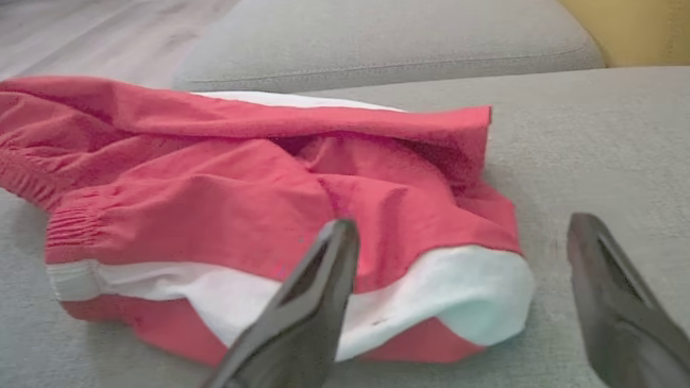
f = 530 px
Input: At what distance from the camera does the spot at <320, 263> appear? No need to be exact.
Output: 0.10 m.
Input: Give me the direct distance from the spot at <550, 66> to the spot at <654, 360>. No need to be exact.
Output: 0.61 m.
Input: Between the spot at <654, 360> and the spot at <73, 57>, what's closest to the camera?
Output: The spot at <654, 360>.
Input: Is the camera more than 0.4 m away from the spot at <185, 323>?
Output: No.
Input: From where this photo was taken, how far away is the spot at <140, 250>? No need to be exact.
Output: 0.21 m.
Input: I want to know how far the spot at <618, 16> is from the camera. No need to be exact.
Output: 0.61 m.
